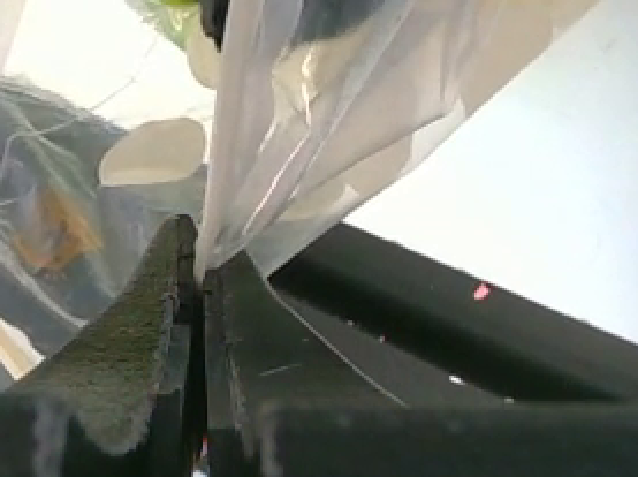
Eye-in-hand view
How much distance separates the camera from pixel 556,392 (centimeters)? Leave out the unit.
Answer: 35.7
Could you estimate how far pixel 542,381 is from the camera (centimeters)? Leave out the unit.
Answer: 35.8
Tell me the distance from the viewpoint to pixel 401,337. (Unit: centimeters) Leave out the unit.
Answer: 38.2
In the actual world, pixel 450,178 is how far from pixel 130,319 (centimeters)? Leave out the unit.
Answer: 24.8
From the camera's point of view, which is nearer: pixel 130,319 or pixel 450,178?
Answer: pixel 130,319
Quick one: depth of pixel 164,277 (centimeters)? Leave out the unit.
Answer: 11.6
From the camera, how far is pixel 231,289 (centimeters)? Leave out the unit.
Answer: 11.4
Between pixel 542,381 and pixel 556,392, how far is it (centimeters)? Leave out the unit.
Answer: 0.6
